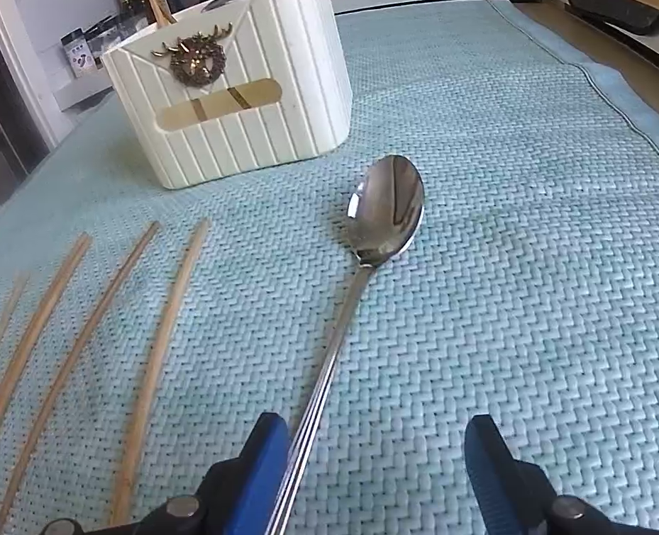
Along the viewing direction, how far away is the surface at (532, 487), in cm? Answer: Approximately 7.3 cm.
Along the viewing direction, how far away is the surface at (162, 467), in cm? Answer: Approximately 15.8 cm.
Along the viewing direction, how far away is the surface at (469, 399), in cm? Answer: Approximately 14.8 cm.
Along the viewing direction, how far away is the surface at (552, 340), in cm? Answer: Approximately 15.6 cm.
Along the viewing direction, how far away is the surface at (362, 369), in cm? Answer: Approximately 17.0 cm.
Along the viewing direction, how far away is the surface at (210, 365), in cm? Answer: Approximately 19.2 cm.
